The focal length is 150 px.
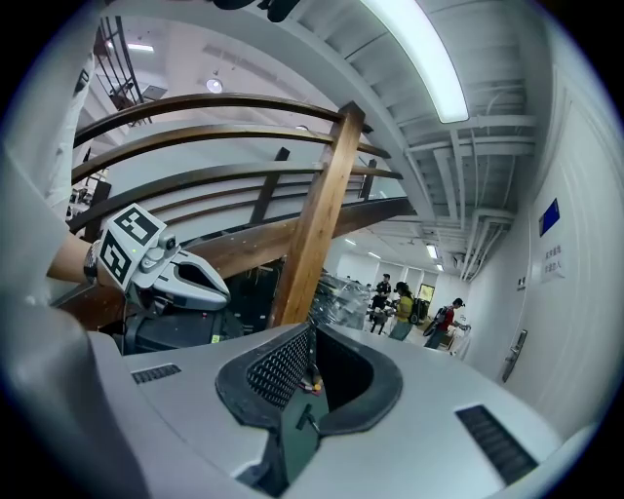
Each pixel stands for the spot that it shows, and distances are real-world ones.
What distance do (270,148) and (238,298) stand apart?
2043 mm

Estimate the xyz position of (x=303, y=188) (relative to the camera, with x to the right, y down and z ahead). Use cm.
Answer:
(-15.9, -102.6, 228.7)

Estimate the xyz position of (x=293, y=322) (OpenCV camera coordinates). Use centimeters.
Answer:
(-10.4, 37.5, 73.4)

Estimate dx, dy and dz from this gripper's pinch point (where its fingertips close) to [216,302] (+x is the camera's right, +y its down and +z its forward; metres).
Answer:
(-0.132, 0.021, 0.078)

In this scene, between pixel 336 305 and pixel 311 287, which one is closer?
pixel 311 287

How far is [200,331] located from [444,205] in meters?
3.147

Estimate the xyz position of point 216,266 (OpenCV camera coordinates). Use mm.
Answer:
(-452, 70, 617)

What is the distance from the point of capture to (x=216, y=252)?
0.610m

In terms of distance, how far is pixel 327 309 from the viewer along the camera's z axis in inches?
46.83

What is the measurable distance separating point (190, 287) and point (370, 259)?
5124mm

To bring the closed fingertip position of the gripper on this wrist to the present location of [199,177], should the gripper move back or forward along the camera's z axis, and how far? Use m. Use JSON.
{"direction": "forward", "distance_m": 0.339}

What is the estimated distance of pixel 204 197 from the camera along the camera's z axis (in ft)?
4.910

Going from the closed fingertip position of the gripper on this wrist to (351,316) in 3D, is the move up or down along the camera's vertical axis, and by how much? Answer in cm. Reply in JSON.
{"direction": "down", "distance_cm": 52.2}

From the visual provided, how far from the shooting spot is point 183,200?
1.358 metres

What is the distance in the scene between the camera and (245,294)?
3.824 feet

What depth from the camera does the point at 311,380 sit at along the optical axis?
1.169m

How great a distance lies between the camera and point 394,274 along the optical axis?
4826mm

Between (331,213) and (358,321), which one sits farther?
(358,321)

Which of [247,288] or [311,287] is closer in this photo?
[311,287]

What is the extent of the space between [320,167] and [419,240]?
352.1 cm

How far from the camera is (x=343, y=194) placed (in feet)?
2.654

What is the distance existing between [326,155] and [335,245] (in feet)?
7.057

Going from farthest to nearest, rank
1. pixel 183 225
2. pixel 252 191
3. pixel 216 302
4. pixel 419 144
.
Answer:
1. pixel 252 191
2. pixel 183 225
3. pixel 419 144
4. pixel 216 302

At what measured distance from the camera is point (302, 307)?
75.6 centimetres

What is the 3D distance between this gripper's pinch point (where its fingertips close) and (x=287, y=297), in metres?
0.638

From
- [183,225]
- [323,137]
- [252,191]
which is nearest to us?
[323,137]

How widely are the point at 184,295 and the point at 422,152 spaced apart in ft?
6.691
